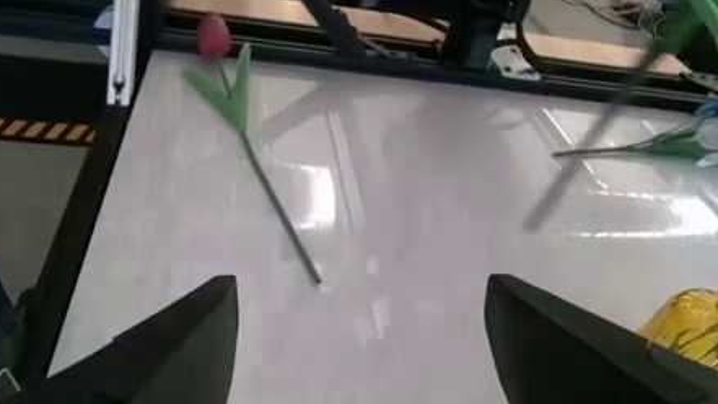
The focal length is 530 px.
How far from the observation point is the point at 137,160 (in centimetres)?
40.4

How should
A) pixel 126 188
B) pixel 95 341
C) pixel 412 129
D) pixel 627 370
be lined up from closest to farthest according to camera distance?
pixel 627 370 → pixel 95 341 → pixel 126 188 → pixel 412 129

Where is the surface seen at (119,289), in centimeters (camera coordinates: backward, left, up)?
(-31.7, 15.0, -5.5)

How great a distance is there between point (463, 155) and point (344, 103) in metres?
0.13

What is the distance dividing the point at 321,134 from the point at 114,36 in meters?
0.21

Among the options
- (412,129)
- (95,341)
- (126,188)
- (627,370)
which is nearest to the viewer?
(627,370)

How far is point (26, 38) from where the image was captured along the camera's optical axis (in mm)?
509

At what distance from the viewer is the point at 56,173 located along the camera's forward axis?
1.40 meters

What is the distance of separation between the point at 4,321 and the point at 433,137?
0.39 meters

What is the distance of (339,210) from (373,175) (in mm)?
59

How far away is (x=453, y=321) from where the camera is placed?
36.1 cm

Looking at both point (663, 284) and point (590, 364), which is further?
point (663, 284)

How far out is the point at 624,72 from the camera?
0.69m

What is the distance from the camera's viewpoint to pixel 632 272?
0.44 meters

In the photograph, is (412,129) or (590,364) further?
(412,129)

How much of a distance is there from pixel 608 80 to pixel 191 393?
71.7 cm

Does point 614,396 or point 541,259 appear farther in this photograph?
point 541,259

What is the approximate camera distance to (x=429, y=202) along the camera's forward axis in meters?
0.45

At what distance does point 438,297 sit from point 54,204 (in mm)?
1276

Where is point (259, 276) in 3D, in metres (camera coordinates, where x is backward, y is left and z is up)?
(-0.351, 0.067, -0.050)

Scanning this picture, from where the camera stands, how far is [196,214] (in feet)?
1.24

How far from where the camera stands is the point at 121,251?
0.34 m

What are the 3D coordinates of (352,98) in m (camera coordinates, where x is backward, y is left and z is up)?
(-0.540, 0.008, 0.105)
